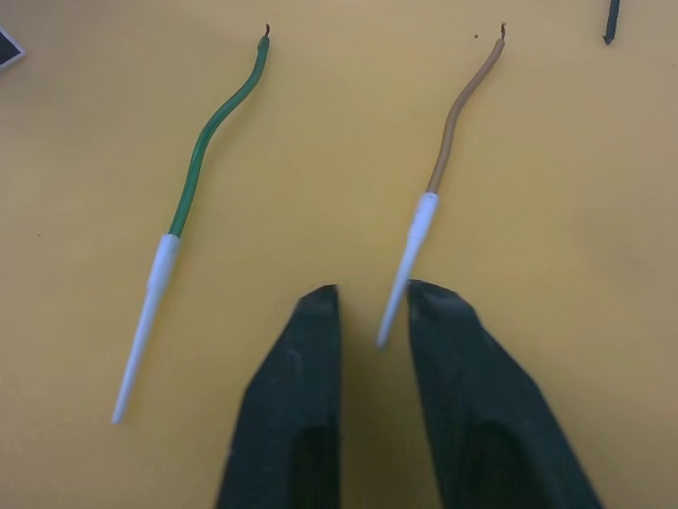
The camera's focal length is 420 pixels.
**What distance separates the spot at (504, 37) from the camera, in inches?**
6.1 inches

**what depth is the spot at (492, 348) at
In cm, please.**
7.3 centimetres

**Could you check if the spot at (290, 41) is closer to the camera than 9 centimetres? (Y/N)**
N

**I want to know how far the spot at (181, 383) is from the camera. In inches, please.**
3.8 inches

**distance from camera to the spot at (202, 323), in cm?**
10.2 centimetres

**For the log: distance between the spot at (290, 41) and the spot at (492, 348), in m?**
0.130 metres

